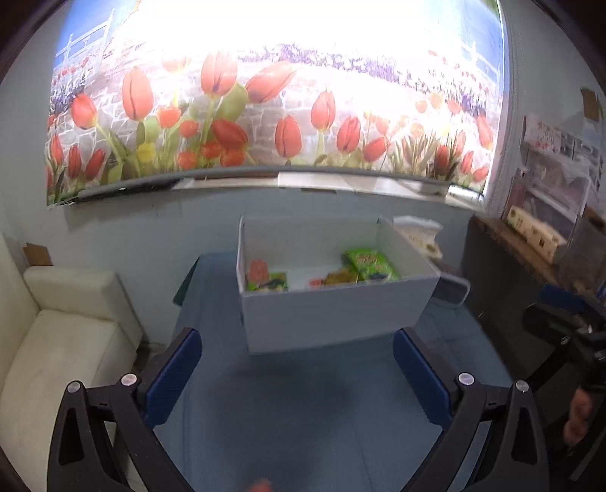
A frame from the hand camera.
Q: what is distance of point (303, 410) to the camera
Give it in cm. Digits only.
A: 24.7
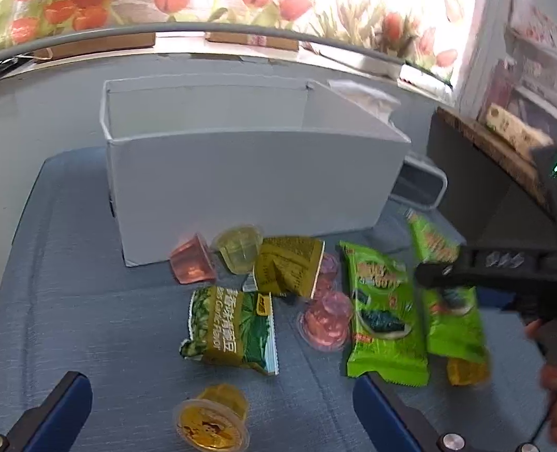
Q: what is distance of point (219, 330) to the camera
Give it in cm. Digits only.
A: 20.2
